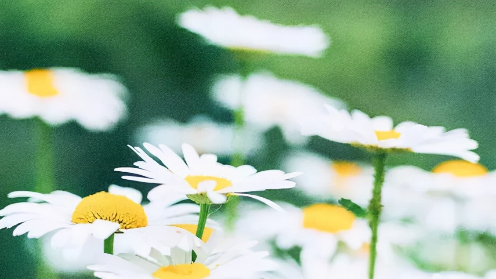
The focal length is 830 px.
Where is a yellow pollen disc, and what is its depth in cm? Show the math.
Position in the image: (110, 210)
Edges: (76, 207), (146, 215)
Size in the image = sqrt((146 - 76)**2 + (215 - 207)**2) = 70 px
True size ~ 1.8 cm
Distance from the camera = focal length * true size / size in the image = 830 * 1.8 / 70 = 21.3 cm
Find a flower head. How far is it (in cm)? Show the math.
Position in the image: (201, 176)
Edges: (117, 168), (292, 186)
Size in the image = sqrt((292 - 117)**2 + (186 - 168)**2) = 176 px
True size ~ 4.3 cm
Distance from the camera = focal length * true size / size in the image = 830 * 4.3 / 176 = 20.3 cm
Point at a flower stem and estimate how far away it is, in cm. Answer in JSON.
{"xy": [374, 219], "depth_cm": 21.4}
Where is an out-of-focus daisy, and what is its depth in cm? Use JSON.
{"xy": [99, 220], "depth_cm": 20.0}
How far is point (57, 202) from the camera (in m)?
0.22
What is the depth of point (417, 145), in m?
0.22
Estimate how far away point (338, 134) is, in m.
0.22
